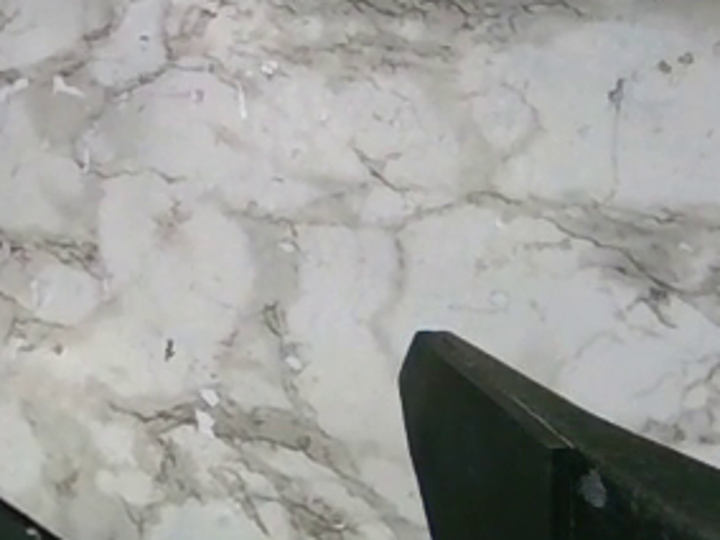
**How far does the camera sit from the spot at (x=77, y=87) in inches? A rough figure will do.**
19 inches

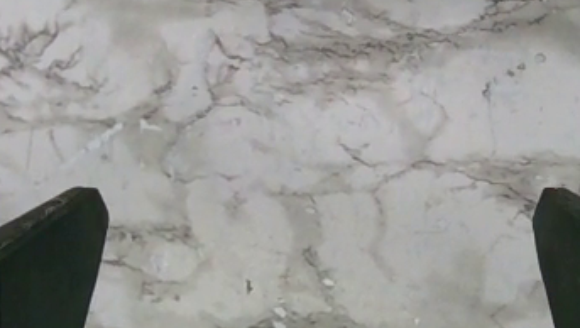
**How far does the camera sit from the spot at (x=359, y=186) in inches? A rough figure will do.**
18 inches

